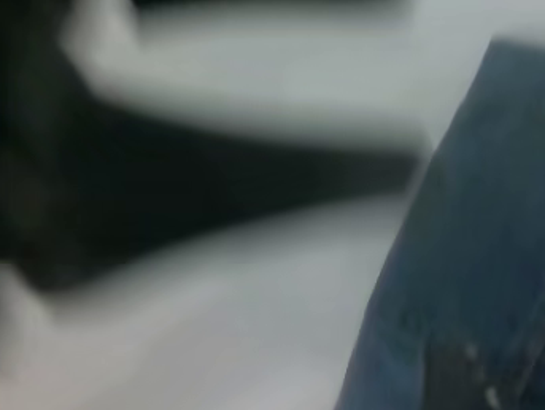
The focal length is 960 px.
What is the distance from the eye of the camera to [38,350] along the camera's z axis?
2.072ft

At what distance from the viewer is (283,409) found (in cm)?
51.2

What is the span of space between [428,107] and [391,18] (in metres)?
0.07

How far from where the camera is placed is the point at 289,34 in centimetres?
59.3

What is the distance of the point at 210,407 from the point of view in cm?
53.9

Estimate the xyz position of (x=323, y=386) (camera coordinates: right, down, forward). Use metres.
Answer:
(0.026, 0.093, 0.504)

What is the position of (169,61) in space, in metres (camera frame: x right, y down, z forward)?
(-0.069, -0.097, 0.648)

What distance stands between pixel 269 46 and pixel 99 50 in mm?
153

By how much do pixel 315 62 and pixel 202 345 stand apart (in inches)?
7.00

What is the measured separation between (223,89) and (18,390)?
22.9 cm

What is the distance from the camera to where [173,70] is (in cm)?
64.1

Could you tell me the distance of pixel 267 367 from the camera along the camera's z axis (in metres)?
0.53

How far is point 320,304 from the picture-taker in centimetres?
51.8

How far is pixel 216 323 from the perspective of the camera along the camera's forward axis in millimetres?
555

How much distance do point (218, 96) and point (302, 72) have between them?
0.06 metres

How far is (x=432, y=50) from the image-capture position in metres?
0.53

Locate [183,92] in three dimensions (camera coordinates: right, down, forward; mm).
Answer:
(-58, -73, 630)

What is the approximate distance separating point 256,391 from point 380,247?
0.335 ft
